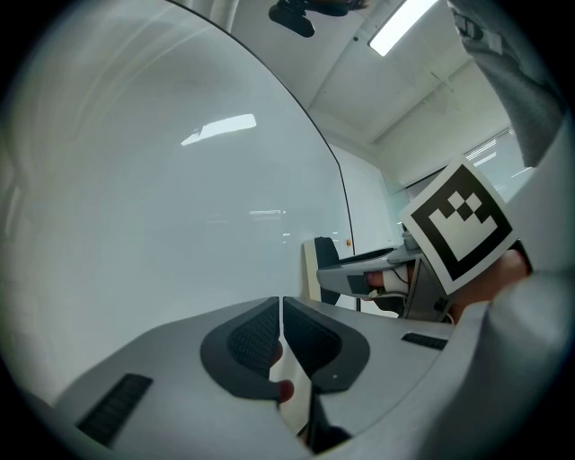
Is pixel <342, 153> more in the foreground than pixel <268, 107>? Answer yes or no.
Answer: No
Report the depth value at pixel <171, 250>. [inches] A rough figure will do. Say it as you would aloud.
Answer: Three inches
the camera and pixel <226, 159> more than 3 inches apart? Answer yes or no.
Answer: Yes
How far is pixel <368, 128> from where the picture was taken? [inches] A rough figure will do. Say it as you would aloud.
Answer: Eighty-two inches
